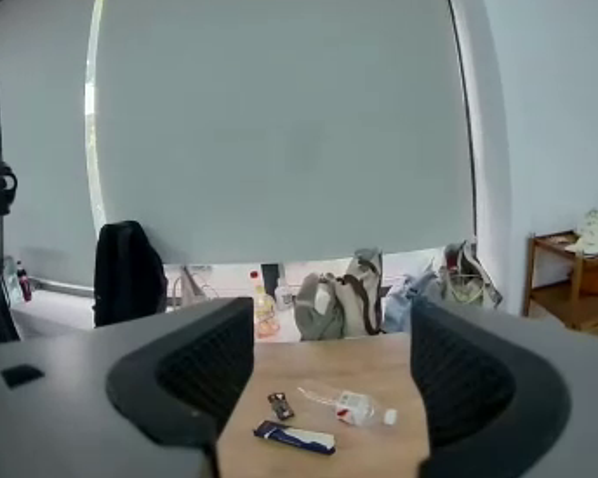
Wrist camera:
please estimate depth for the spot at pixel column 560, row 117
I'd say 62.7 cm.

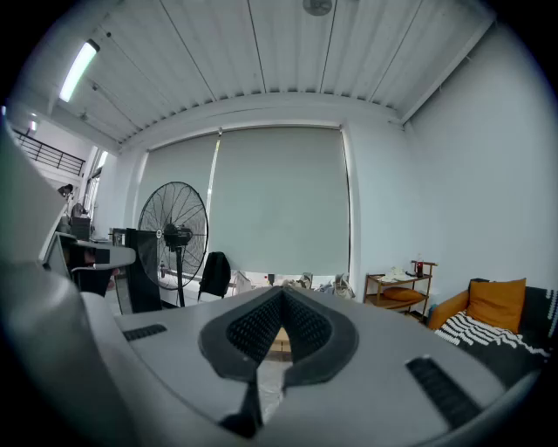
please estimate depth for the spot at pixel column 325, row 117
I'd say 143.4 cm.

